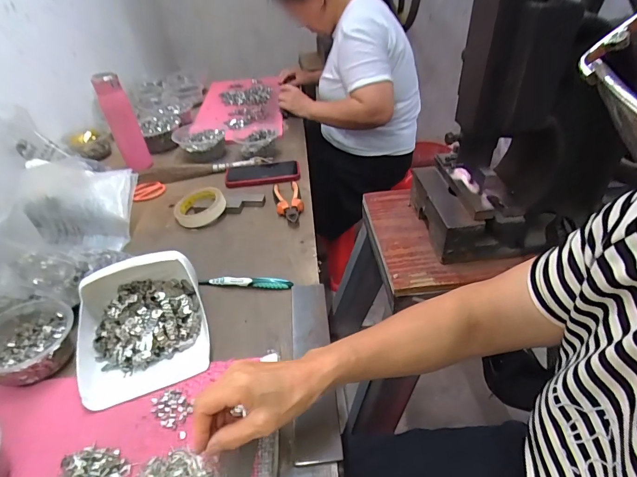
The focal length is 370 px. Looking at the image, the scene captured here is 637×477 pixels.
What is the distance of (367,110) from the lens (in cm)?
100.0

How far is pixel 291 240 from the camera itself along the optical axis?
0.666 meters

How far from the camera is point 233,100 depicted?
127.2 cm

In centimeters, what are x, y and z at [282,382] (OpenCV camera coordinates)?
(-3.3, 13.4, 34.6)

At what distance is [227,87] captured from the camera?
53.26 inches

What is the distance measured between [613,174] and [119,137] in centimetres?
102.8

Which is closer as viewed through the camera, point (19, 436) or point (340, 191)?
point (19, 436)

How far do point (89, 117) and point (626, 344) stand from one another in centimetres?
127.1

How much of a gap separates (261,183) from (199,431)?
0.562 metres

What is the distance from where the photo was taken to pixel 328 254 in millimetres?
1556

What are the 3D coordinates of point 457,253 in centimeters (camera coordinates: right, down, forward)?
(23.3, 2.5, 62.5)

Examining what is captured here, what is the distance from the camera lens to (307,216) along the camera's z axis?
715mm

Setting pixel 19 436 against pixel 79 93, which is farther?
pixel 79 93

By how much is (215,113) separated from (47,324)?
31.38 inches

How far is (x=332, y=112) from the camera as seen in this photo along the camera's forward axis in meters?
1.039

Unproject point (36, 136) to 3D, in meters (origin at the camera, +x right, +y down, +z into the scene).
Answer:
(-0.623, -0.225, 0.823)

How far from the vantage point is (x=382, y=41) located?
3.284 ft

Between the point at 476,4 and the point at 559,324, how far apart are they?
47.7 centimetres

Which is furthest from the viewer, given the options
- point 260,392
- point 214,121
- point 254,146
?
point 214,121

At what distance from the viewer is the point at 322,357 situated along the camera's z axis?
379 mm

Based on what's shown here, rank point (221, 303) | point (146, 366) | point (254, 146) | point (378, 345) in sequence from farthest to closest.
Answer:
point (254, 146) > point (221, 303) > point (146, 366) > point (378, 345)

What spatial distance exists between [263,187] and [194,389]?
0.467 m
